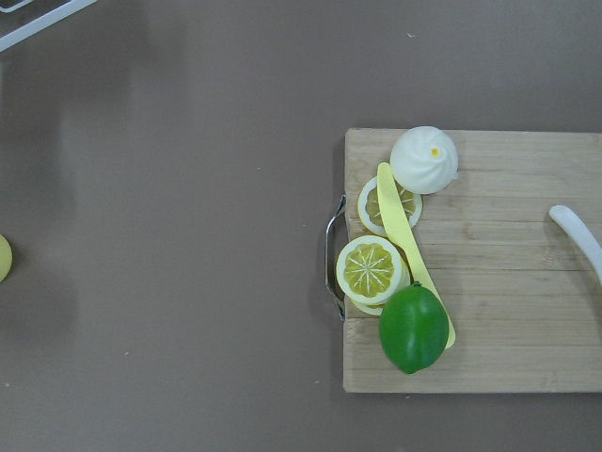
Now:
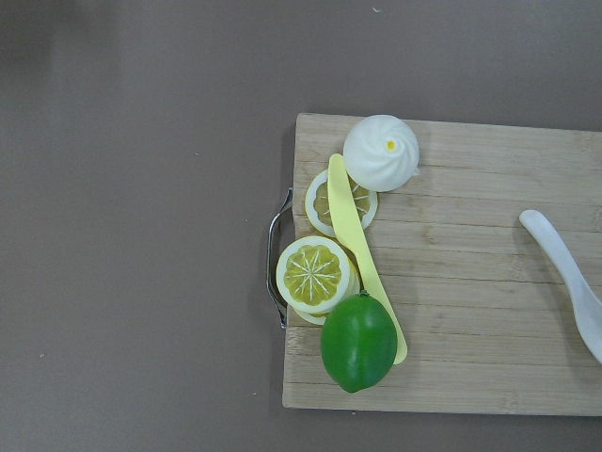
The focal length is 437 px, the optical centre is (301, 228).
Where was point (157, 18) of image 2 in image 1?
[218, 50]
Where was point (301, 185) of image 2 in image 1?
[353, 191]
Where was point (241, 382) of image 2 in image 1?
[305, 371]
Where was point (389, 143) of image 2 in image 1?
[433, 150]
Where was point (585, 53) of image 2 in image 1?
[598, 65]
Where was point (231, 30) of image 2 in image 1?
[283, 58]
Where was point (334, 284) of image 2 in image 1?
[388, 278]
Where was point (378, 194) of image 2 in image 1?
[422, 196]
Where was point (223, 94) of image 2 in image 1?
[278, 114]
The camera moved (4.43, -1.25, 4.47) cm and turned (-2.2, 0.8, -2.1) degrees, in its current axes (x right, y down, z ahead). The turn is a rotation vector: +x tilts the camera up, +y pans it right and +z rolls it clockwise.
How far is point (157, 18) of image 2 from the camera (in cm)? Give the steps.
Same point in image 1: (218, 50)
Lens distortion: small
Without the rotation = (218, 50) rotated by (2.2, -0.8, 2.1) degrees = (217, 26)
Shift in x = 217 - 157 = 60 px
Pixels from centre = 217 - 301 = -84 px
Depth = (focal length * move right - pixels from centre * move ahead) / shift = (437 * 4.43 - (-84) * 4.47) / 60 = (1935.91 - (-375.48)) / 60 = 2311.39 / 60 = 38.5 cm
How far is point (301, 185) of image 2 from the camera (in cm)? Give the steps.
Same point in image 1: (353, 191)
Lens distortion: small
Without the rotation = (353, 191) rotated by (2.2, -0.8, 2.1) degrees = (349, 176)
Shift in x = 349 - 301 = 48 px
Pixels from centre = 349 - 301 = 48 px
Depth = (focal length * move right - pixels from centre * move ahead) / shift = (437 * 4.43 - 48 * 4.47) / 48 = (1935.91 - 214.56) / 48 = 1721.35 / 48 = 35.9 cm
